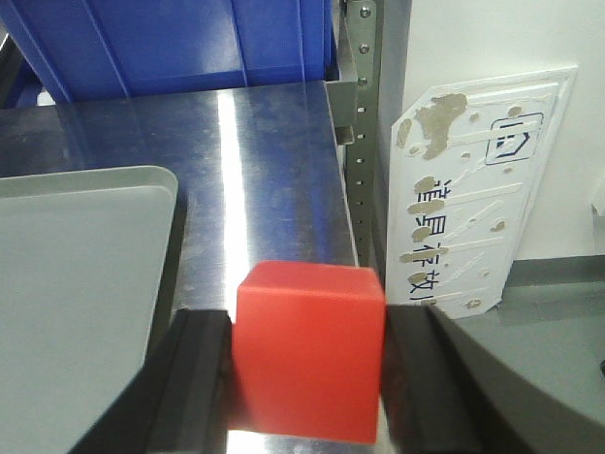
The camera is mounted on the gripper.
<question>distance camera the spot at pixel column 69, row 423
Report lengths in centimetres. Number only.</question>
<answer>28.1</answer>
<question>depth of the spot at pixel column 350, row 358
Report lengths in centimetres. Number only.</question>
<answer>9.9</answer>
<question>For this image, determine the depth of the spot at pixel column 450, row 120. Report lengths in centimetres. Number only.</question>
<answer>80.1</answer>
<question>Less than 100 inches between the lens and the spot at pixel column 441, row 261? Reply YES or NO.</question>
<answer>YES</answer>
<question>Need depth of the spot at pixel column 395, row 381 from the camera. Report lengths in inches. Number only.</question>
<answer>3.7</answer>
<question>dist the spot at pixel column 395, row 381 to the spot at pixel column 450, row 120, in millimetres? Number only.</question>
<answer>773</answer>
